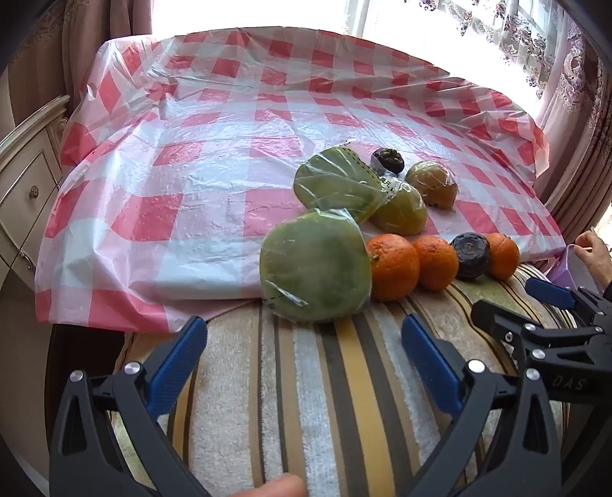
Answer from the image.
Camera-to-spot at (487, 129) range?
About 41.8cm.
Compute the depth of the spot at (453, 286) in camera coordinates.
About 14.7cm.
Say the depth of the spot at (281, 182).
About 20.6cm.
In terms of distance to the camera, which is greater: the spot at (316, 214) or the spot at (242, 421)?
The spot at (316, 214).
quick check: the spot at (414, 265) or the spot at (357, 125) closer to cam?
The spot at (414, 265).
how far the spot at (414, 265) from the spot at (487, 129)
About 60.8cm.
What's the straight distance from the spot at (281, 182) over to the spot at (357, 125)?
About 20.9cm.
